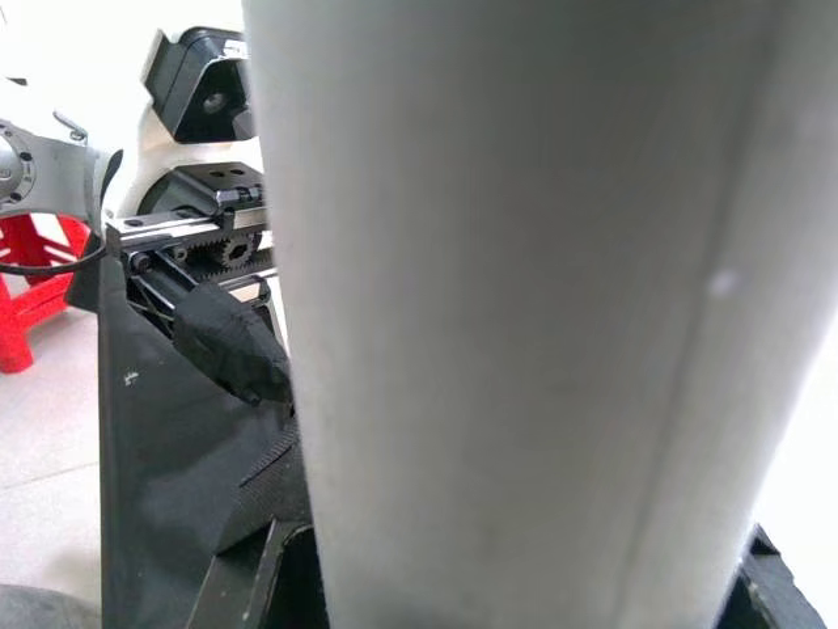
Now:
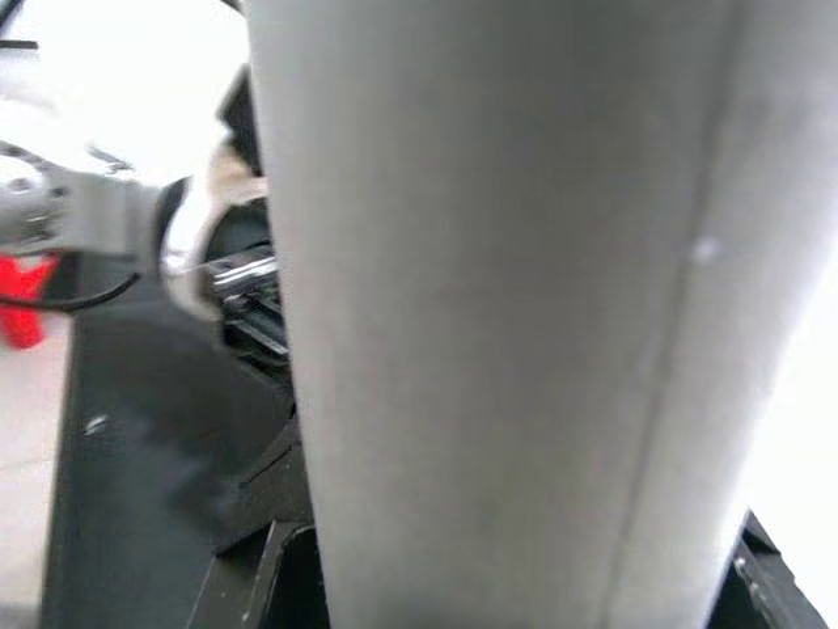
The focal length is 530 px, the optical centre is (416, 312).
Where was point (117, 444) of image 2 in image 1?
[156, 393]
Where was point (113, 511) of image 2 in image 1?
[159, 437]
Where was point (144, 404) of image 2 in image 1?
[174, 364]
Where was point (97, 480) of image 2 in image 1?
[144, 417]
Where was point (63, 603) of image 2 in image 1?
[131, 495]
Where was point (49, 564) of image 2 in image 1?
[115, 471]
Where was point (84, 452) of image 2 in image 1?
[130, 399]
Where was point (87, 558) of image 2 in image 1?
[144, 468]
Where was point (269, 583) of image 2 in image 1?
on the gripper
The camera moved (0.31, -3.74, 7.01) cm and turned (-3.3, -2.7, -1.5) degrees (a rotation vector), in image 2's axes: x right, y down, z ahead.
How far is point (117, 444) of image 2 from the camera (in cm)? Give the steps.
Same point in image 1: (156, 393)
Lens distortion: small
Corrected for the turn = (156, 393) rotated by (3.3, 2.7, 1.5) degrees = (186, 354)
Shift in y = 354 - 444 = -90 px
Pixels from centre = 354 - 312 = 42 px
Depth = (focal length · move down - pixels from centre · move ahead) / shift = (530 · (-3.74) - 42 · 7.01) / (-90) = (-1982.2 - 294.42) / (-90) = -2276.62 / (-90) = 25.3 cm
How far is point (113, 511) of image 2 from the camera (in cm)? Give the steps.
Same point in image 1: (159, 437)
Lens distortion: small
Corrected for the turn = (159, 437) rotated by (3.3, 2.7, 1.5) degrees = (189, 397)
Shift in y = 397 - 511 = -114 px
Pixels from centre = 397 - 312 = 85 px
Depth = (focal length · move down - pixels from centre · move ahead) / shift = (530 · (-3.74) - 85 · 7.01) / (-114) = (-1982.2 - 595.85) / (-114) = -2578.05 / (-114) = 22.6 cm
